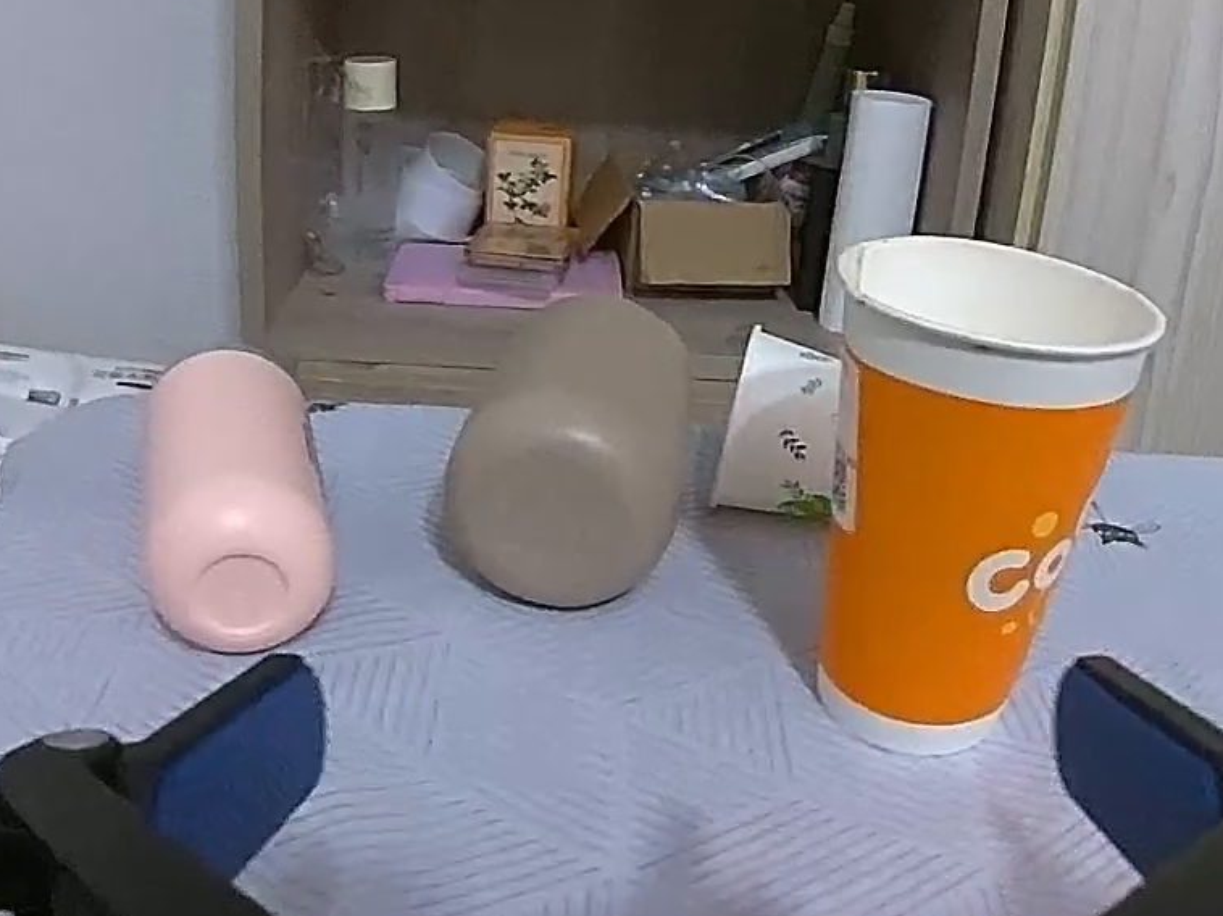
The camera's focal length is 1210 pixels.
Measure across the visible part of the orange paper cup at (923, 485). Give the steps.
Real span: about 14.7 cm
Endpoints: (830, 710), (1022, 250)
Span in pixels = sqrt((1022 - 830)^2 + (710 - 250)^2) = 498 px
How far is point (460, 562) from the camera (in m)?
0.41
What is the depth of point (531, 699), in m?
0.35
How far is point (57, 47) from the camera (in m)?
1.02
